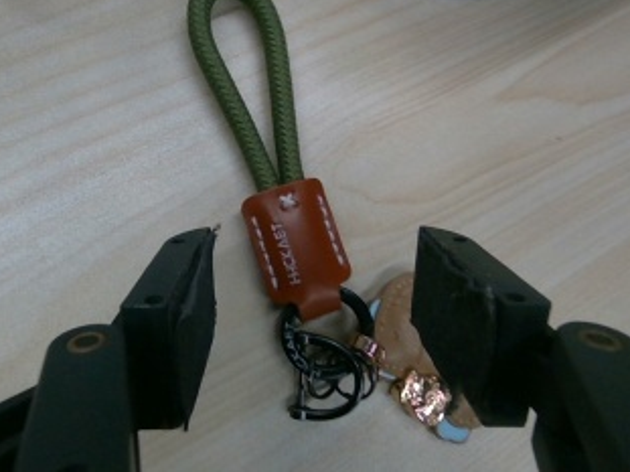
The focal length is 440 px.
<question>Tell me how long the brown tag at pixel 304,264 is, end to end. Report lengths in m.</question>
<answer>0.039</answer>
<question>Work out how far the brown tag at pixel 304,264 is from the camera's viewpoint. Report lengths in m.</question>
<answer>0.126</answer>
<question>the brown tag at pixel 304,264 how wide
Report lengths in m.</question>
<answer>0.024</answer>
